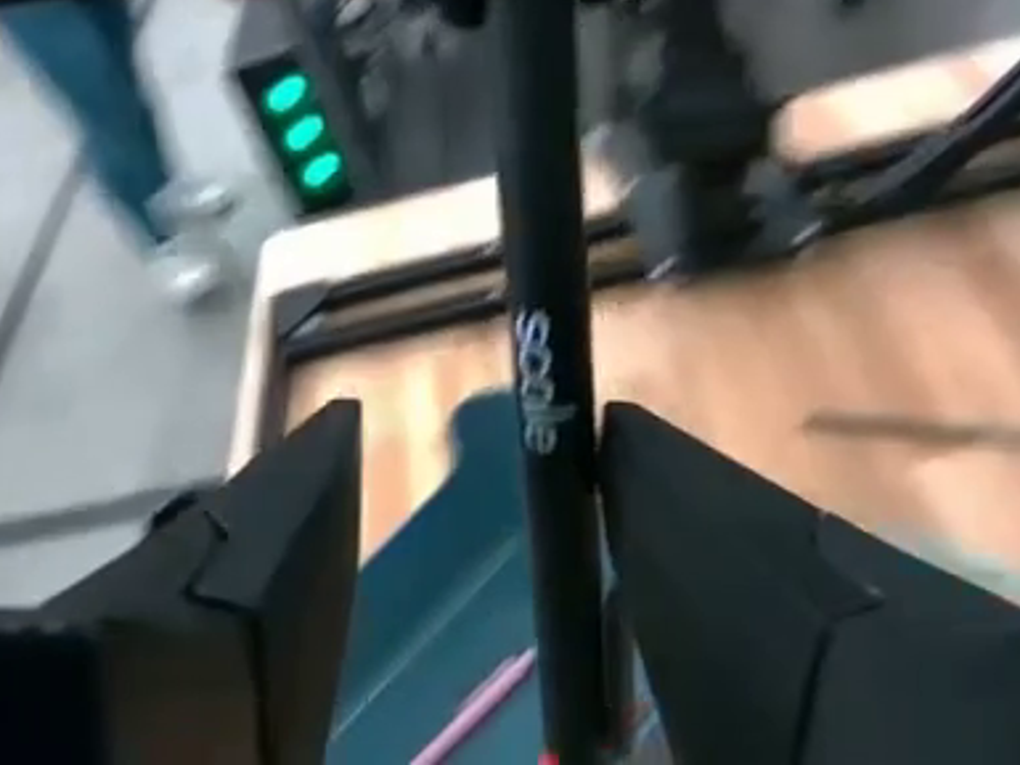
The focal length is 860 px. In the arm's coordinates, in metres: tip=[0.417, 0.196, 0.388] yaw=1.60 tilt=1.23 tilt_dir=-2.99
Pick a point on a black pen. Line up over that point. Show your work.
Black pen: at (541, 316)
Where the gripper would land: below the picture
Gap right in the picture ≈ 0.010 m
Gap up in the picture ≈ 0.003 m
Picture right, in the arm's axes = (cos(yaw), sin(yaw)) = (cos(1.60), sin(1.60)) = (-0.029, 1.000)
Picture up, in the arm's axes = (-sin(yaw), cos(yaw)) = (-1.000, -0.029)
Move = gap right × picture right + gap up × picture up = 0.010 × (-0.029, 1.000) + 0.003 × (-1.000, -0.029) = (-0.003, 0.010) m
Goal = tip + move = (0.417, 0.196) + (-0.003, 0.010) = (0.414, 0.206) m
Length of the move = √((-0.003)² + 0.010²) = 0.010 m
Lined up to begin with (within 0.02 m)? 0.010 < 0.02, so yes
